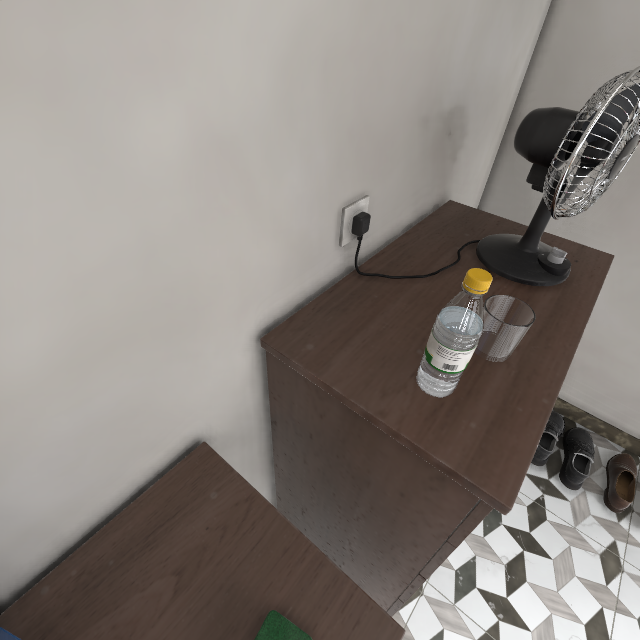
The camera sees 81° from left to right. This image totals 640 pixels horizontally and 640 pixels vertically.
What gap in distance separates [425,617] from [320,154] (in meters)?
1.339

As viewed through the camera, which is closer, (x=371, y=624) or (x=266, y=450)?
(x=371, y=624)

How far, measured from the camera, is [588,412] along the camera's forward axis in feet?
5.355

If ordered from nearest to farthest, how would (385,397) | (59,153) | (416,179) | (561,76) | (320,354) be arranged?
(59,153)
(385,397)
(320,354)
(416,179)
(561,76)

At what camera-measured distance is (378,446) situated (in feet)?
2.008

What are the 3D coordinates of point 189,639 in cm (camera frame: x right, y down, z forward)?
(-16.6, 40.7, 47.2)

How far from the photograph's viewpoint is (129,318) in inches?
17.42

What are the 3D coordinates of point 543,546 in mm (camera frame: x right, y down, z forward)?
(785, 795, 1302)

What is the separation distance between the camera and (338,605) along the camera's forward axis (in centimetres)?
50.6

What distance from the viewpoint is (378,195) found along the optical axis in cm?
78.9

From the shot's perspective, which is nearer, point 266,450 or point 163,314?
point 163,314

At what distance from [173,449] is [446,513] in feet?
1.509

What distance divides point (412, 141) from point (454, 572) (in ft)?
4.330

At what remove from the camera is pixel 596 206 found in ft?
4.065

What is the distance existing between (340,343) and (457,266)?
1.263ft

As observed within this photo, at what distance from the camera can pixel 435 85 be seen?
0.762 meters

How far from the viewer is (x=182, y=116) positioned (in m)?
0.380

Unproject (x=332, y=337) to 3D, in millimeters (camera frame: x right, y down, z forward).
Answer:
(23, 32, 672)

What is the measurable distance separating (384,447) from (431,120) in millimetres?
699

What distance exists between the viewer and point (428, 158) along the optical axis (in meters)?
0.902

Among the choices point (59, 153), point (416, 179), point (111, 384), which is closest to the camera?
point (59, 153)

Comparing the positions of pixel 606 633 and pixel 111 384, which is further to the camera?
pixel 606 633

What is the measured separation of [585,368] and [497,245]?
1014mm
